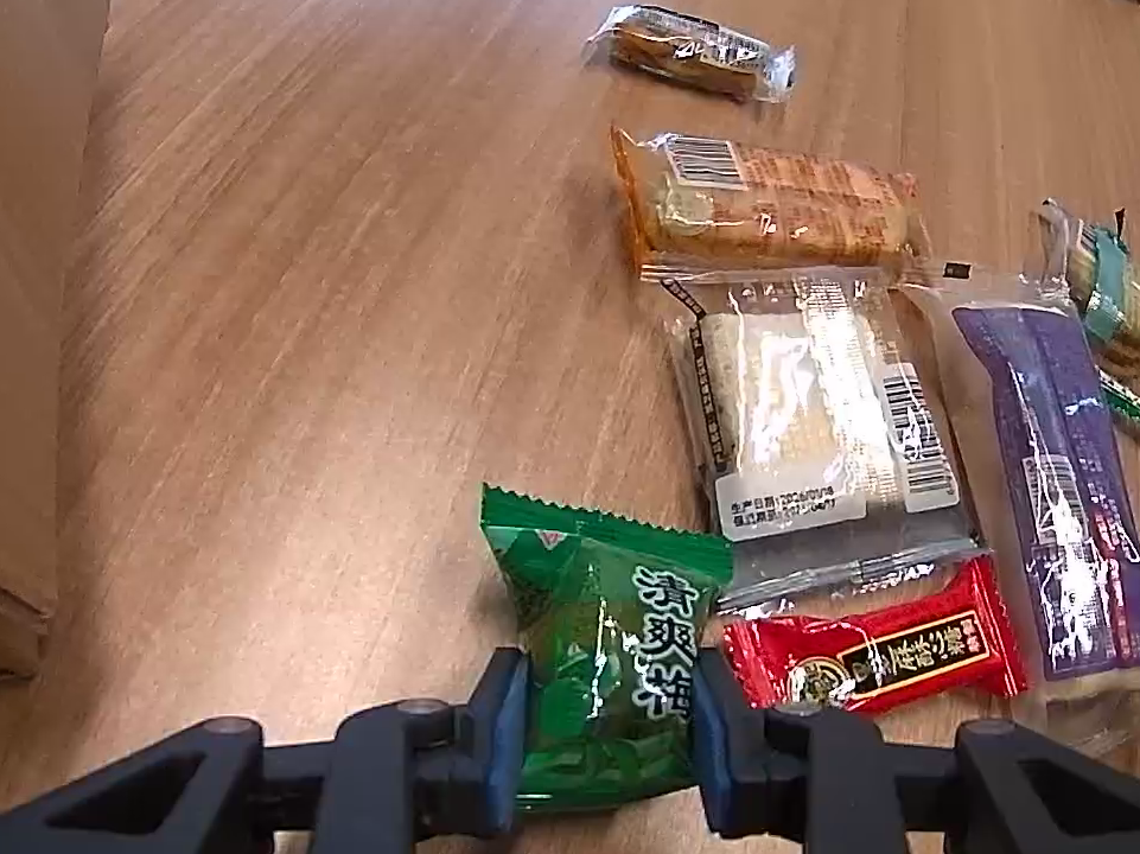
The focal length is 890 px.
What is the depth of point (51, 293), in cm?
15.7
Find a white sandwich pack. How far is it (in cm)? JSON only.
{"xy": [815, 401], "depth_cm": 20.6}
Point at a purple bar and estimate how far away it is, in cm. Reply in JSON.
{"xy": [1058, 484], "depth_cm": 20.6}
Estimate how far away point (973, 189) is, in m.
0.301
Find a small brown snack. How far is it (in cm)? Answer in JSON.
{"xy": [690, 48], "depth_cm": 27.2}
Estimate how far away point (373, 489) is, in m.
0.192
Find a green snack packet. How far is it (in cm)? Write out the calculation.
Position in the image: (607, 614)
Endpoints: (604, 512), (618, 808)
Span in the image = √((618 − 604)² + (808 − 512)²) = 296 px
True span ≈ 5.2 cm
Depth = focal length × true span / span in the image = 890 × 5.2 / 296 = 15.6 cm
